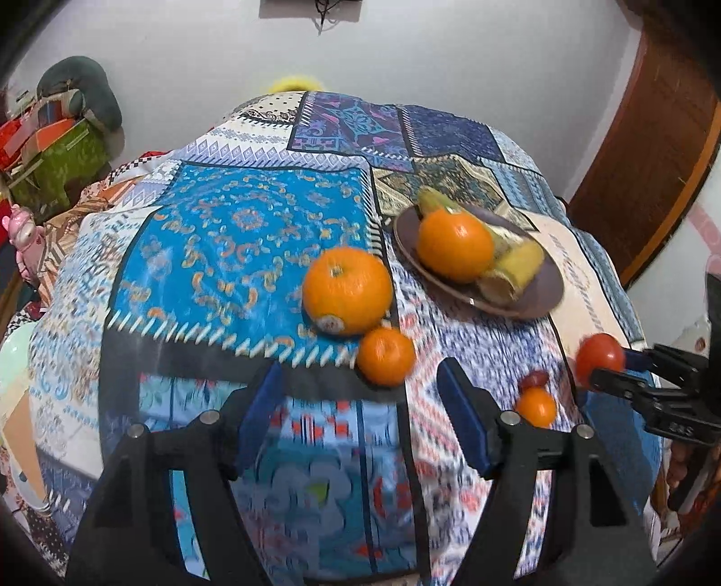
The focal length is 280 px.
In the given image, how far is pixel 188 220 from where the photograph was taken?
19.7 cm

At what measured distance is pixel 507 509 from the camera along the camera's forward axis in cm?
4.0

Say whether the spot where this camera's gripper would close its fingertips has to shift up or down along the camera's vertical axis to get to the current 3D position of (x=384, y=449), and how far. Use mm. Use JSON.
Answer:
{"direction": "down", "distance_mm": 60}

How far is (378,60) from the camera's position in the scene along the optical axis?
2.971ft

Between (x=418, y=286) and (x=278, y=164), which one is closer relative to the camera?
(x=418, y=286)

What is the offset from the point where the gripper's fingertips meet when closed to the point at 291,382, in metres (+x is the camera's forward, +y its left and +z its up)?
(0.037, 0.045, -0.024)

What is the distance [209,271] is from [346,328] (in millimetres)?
112

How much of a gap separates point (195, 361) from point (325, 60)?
1254 millimetres

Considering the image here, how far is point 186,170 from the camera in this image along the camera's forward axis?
0.284 meters

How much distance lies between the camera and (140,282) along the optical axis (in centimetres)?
15.8

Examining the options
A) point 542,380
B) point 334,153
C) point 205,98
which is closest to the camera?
point 542,380

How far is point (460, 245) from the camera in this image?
194 millimetres

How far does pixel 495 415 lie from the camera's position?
0.242 ft

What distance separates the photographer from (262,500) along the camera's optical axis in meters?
0.112

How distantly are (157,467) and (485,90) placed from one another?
5.385 feet

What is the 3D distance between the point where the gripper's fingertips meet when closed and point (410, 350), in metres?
0.049

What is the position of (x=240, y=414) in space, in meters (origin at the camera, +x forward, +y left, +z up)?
(0.074, 0.038, -0.038)

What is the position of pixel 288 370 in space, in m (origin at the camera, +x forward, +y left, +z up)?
(0.172, 0.048, -0.052)

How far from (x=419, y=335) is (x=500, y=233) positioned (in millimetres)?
164

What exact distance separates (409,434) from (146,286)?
210 millimetres

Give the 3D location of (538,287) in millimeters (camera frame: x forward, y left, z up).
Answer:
(243, -181, 3)

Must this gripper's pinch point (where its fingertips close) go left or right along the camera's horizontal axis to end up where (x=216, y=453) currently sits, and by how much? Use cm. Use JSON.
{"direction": "left", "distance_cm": 3.8}

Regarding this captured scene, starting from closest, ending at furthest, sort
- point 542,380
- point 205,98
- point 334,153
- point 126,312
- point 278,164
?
point 126,312, point 542,380, point 278,164, point 334,153, point 205,98

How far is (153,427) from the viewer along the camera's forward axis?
0.129 meters

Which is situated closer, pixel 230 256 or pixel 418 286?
pixel 230 256

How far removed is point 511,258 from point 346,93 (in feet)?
3.904

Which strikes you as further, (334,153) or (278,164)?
(334,153)
